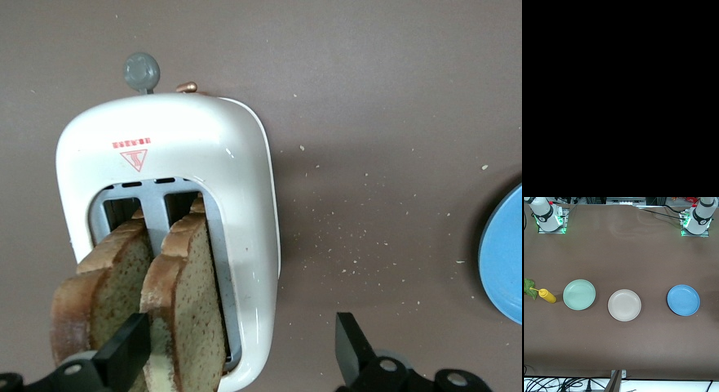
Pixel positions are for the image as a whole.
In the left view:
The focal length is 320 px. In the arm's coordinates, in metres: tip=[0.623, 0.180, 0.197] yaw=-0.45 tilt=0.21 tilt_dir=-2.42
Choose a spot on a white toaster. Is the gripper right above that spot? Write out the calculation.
White toaster: at (236, 187)
Where the gripper would land: (253, 273)
Offset right in the picture: about -0.009 m
Offset up in the picture: about 0.058 m
Picture right, in the arm's axes = (cos(yaw), sin(yaw)) = (cos(-0.45), sin(-0.45)) = (0.900, -0.435)
Picture up, in the arm's axes = (-sin(yaw), cos(yaw)) = (0.435, 0.900)
Move = offset right * picture right + offset up * picture up = -0.009 * (0.900, -0.435) + 0.058 * (0.435, 0.900) = (0.017, 0.056) m
New position = tip + move = (0.623, 0.180) + (0.017, 0.056) = (0.640, 0.236) m
Distance to move = sqrt(0.017^2 + 0.056^2) = 0.059 m
Lined up (within 0.02 m)? 0.059 >= 0.02, so no
